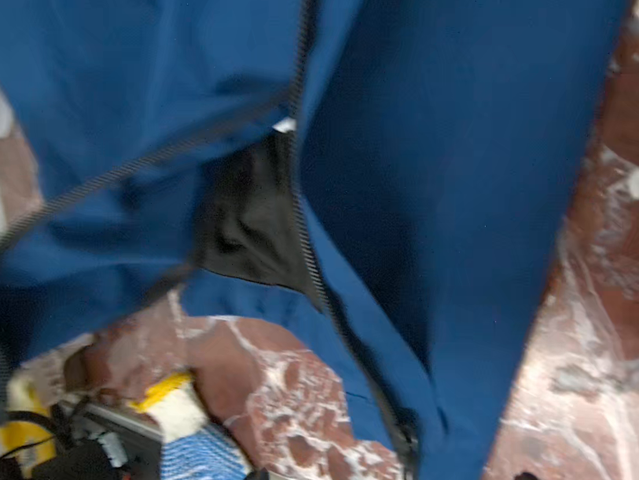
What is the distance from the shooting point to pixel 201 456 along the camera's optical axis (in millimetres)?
307

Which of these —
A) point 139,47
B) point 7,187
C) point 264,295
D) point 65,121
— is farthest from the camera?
point 7,187

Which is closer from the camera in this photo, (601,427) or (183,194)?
(601,427)

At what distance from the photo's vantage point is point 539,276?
0.135 meters

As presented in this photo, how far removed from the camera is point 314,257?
0.467 feet

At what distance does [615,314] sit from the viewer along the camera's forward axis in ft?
0.398

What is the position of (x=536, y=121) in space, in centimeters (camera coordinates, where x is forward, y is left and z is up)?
(12.9, -7.7, 3.9)

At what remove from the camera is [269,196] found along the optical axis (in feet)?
0.668

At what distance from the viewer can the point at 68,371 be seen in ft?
1.500

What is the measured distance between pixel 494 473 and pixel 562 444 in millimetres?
35

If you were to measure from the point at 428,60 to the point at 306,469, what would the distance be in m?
0.226

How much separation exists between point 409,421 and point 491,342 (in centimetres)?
4.7

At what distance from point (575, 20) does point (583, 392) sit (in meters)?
0.123

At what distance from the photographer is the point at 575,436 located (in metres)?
0.133

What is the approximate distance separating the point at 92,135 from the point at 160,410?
203 millimetres

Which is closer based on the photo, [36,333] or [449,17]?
[449,17]

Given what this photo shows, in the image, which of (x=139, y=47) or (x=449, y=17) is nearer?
(x=449, y=17)

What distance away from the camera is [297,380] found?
23.9 centimetres

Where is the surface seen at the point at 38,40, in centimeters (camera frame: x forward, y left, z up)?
(29.1, 17.3, 11.7)

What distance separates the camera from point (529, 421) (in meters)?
0.145

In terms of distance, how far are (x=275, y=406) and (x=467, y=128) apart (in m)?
0.199

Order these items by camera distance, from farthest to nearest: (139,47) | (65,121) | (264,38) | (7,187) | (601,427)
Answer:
1. (7,187)
2. (65,121)
3. (139,47)
4. (264,38)
5. (601,427)

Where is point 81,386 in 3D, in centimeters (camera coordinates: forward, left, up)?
(47.3, 25.5, -15.3)
